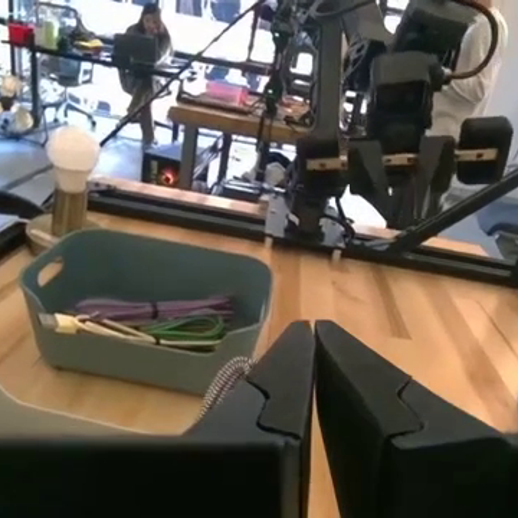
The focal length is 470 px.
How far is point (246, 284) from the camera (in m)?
0.48
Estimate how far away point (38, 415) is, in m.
0.28
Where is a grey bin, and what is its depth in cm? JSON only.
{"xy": [117, 265], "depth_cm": 48.9}
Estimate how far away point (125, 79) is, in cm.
368.0
